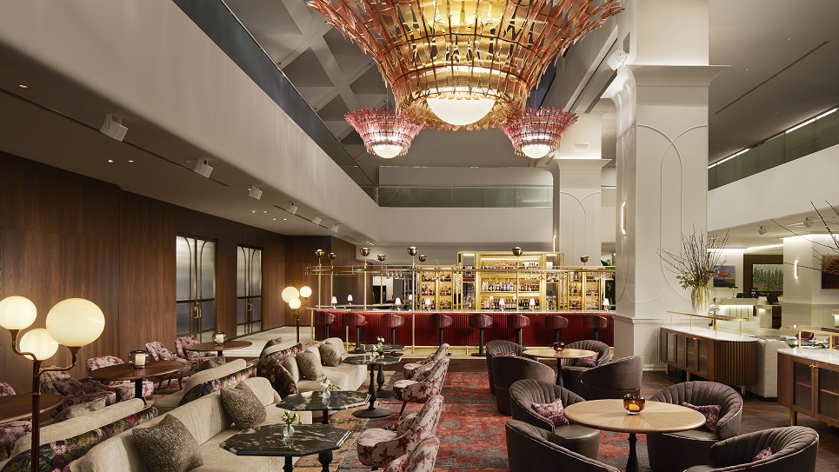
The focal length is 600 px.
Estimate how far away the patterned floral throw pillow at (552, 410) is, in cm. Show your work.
Edge pixels: (531, 409), (562, 403)
Actual size ≈ 28.7 cm
Size in pixels = √((562 − 531)² + (409 − 403)²) = 32 px
Distance = focal length × actual size / size in pixels = 600 × 28.7 / 32 = 538.1 cm
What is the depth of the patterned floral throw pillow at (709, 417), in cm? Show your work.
Edge pixels: (681, 405), (720, 405)
Actual size ≈ 32.5 cm
Size in pixels = 720 − 681 = 39 px
Distance = focal length × actual size / size in pixels = 600 × 32.5 / 39 = 500.0 cm
